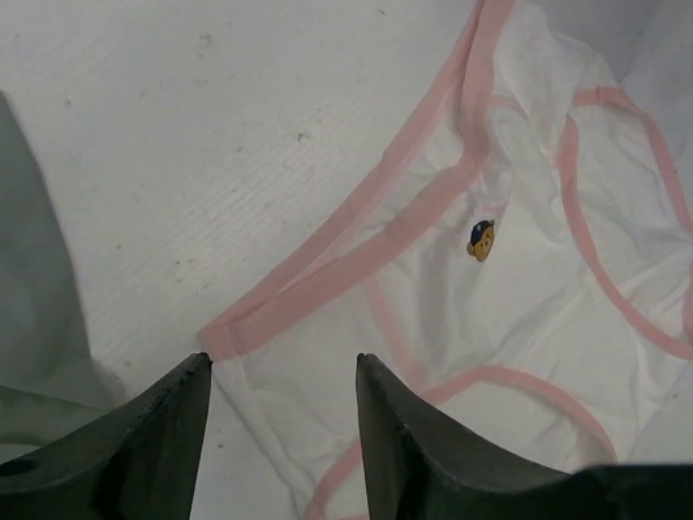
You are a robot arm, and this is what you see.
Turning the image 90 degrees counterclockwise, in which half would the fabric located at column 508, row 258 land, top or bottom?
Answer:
Top.
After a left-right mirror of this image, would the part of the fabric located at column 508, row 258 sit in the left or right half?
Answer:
Left.
